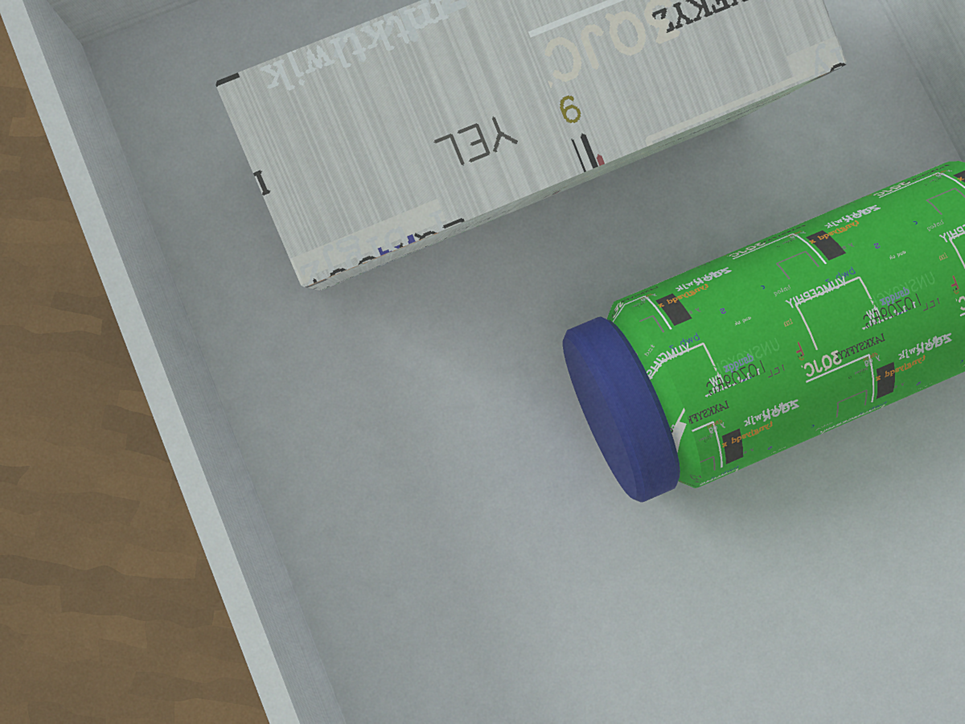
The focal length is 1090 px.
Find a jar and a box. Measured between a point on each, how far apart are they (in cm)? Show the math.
Jar: at (778, 338), depth: about 32.7 cm
Box: at (497, 110), depth: about 31.0 cm
Gap across the image: about 10.6 cm
Depth gap = 32.7 - 31.0 = 1.7 cm
Straight-line distance = sqrt(gap across the image^2 + depth gap^2) = sqrt(10.6^2 + 1.7^2) = 10.7 cm
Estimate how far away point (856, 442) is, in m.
0.388
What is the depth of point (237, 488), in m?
0.353
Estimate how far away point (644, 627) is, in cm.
37.7
